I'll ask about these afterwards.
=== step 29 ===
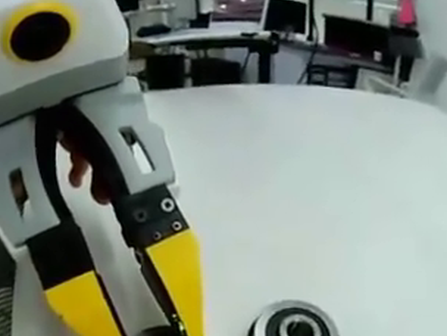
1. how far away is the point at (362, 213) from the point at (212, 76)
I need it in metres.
2.648
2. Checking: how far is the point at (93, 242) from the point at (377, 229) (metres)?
0.217
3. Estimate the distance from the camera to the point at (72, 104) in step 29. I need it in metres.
0.121
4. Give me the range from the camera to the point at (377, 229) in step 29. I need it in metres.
0.229
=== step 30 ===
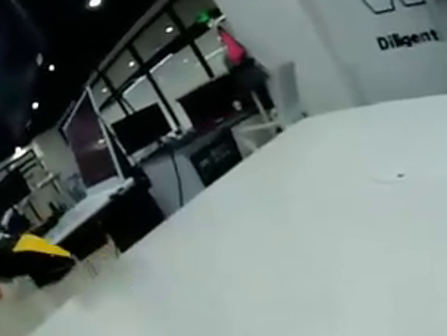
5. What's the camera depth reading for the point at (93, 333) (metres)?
0.346
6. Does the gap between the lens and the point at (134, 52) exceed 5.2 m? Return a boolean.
False
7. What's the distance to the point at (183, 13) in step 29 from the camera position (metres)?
5.169
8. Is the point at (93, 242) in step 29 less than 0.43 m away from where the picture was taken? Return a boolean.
True
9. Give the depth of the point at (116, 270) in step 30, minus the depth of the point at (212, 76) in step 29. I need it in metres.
-2.212
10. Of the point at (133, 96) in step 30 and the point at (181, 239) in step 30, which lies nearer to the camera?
point at (181, 239) in step 30
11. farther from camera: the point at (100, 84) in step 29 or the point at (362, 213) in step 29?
point at (362, 213) in step 29
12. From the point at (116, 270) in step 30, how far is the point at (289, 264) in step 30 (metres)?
0.347
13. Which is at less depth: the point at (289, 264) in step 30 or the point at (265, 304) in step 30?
point at (265, 304) in step 30
